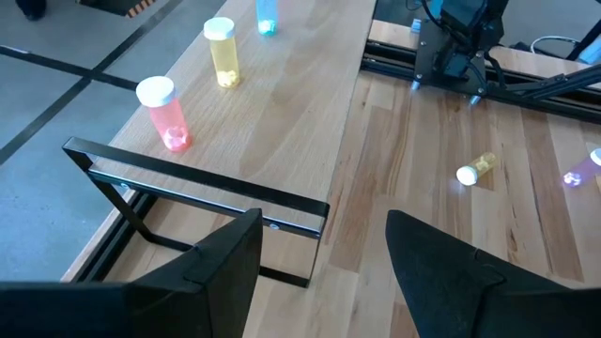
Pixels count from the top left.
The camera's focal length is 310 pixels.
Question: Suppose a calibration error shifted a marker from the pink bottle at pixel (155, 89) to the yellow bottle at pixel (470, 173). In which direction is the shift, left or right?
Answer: right

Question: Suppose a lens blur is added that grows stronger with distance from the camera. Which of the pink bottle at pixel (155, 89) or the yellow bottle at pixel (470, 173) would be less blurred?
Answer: the pink bottle

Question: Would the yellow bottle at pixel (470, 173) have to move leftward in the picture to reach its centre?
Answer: yes

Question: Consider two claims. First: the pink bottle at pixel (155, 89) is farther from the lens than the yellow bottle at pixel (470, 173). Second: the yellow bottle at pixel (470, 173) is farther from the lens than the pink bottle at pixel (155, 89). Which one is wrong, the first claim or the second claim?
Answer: the first claim

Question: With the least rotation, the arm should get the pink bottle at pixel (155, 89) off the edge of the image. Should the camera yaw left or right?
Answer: right

